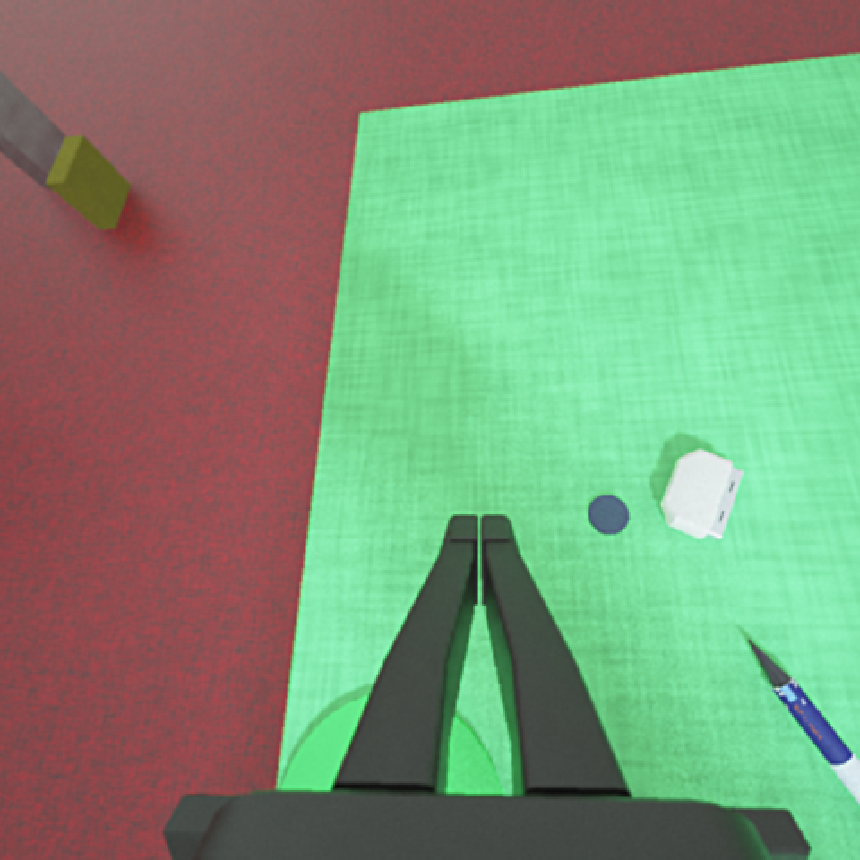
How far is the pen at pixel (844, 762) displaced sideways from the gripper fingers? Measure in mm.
139 mm to the right
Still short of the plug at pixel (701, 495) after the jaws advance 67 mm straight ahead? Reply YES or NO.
NO
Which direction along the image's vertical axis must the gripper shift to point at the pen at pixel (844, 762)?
down
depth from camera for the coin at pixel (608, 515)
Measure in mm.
about 218 mm
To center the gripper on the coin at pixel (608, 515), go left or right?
right
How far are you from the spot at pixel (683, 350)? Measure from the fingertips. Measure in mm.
about 166 mm
